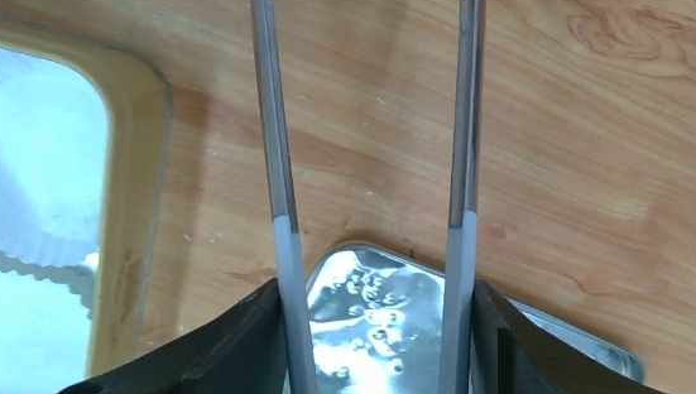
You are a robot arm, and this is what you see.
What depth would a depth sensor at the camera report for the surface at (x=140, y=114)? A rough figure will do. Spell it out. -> twenty centimetres
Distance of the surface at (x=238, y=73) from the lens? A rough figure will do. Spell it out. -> twenty-three centimetres
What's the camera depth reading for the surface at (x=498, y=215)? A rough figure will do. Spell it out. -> twenty-five centimetres
